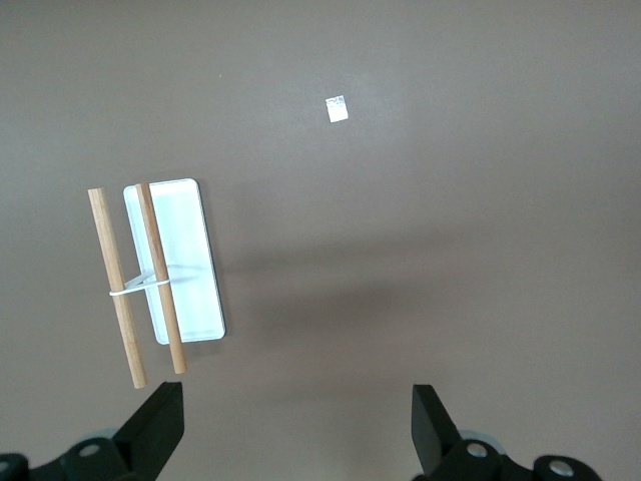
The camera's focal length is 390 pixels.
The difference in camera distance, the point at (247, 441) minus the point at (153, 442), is 50.5 cm.
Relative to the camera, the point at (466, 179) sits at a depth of 53.8 cm.
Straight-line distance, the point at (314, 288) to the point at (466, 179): 26.4 cm.
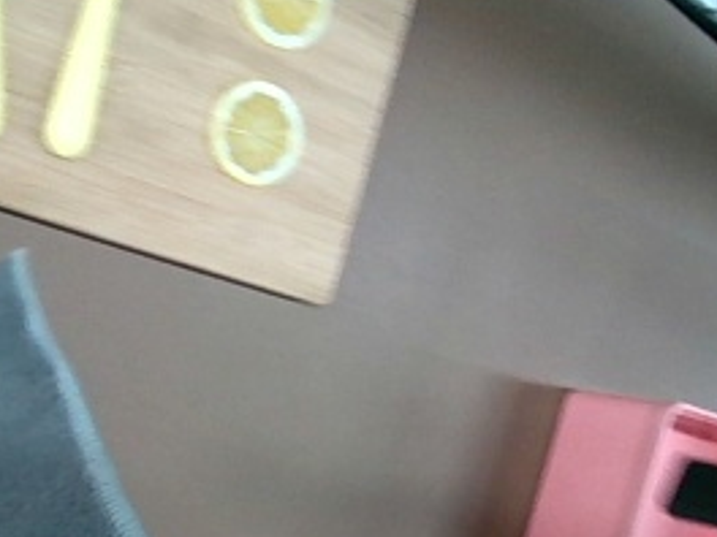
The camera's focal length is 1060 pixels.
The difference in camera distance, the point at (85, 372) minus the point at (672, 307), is -37.0 cm.
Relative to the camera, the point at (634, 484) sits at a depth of 79.6 cm.
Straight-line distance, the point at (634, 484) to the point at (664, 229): 25.0 cm.
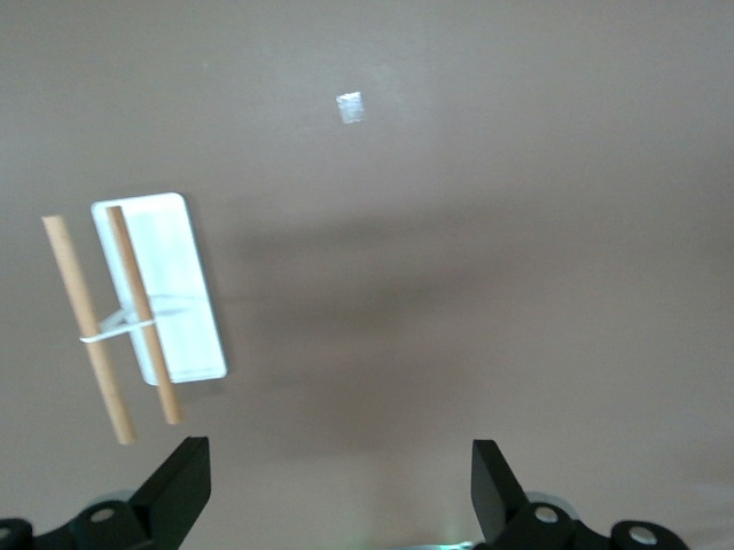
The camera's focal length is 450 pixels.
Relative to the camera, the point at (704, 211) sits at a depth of 54.3 cm.
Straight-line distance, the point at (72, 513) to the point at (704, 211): 96.1 cm.
